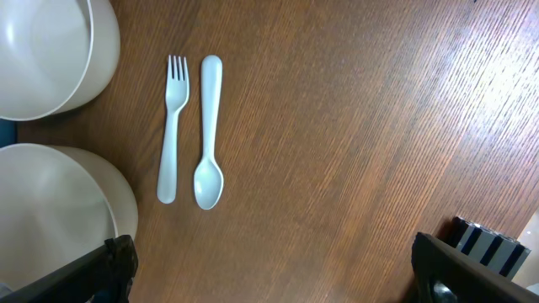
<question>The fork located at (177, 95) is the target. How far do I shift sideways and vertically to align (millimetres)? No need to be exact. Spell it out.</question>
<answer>left: ninety-seven millimetres; up: four millimetres</answer>
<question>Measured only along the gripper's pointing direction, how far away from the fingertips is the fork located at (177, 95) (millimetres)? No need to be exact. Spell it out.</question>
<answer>two hundred fifteen millimetres</answer>
